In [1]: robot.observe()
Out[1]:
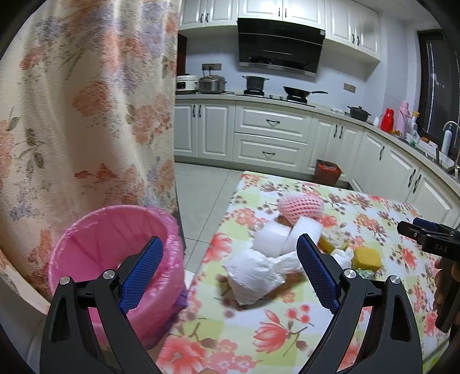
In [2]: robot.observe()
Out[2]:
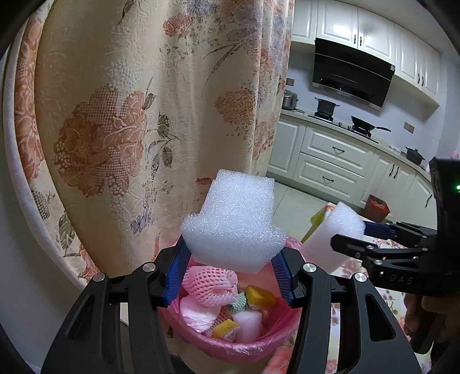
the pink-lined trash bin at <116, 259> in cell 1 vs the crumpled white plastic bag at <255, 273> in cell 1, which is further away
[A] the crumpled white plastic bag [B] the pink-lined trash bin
B
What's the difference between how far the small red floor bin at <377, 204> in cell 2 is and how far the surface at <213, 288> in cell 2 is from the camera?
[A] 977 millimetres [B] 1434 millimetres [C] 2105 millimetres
A
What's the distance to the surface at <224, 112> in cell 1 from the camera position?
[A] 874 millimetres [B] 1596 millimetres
B
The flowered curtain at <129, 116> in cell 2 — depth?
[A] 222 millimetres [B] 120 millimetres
B
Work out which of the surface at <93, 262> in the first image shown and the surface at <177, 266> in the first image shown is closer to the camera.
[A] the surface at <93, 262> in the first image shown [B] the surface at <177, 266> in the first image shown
B
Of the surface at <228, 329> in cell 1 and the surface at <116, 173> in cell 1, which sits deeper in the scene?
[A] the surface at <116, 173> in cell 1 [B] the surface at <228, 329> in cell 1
A
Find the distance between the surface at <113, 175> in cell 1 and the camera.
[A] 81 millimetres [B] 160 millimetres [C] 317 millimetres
C
